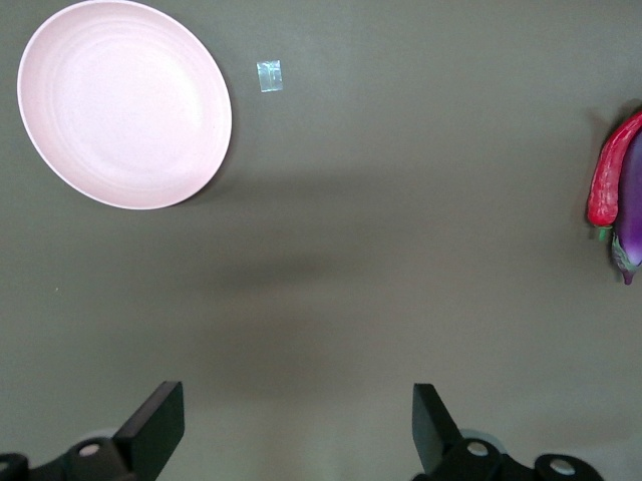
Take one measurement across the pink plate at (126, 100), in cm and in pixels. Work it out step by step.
Actual span ≈ 19.8 cm
Opposite edges: (55, 172), (193, 35)
Span in pixels = √((193 - 55)² + (172 - 35)²) = 194 px
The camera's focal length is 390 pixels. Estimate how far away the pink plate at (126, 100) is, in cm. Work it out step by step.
Distance from the camera = focal length · actual span / span in pixels = 390 · 19.8 / 194 = 39.8 cm
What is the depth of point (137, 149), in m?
0.416
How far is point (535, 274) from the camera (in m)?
0.541
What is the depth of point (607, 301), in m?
0.573
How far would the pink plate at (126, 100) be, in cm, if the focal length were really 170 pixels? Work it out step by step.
Distance from the camera = focal length · actual span / span in pixels = 170 · 19.8 / 194 = 17.4 cm
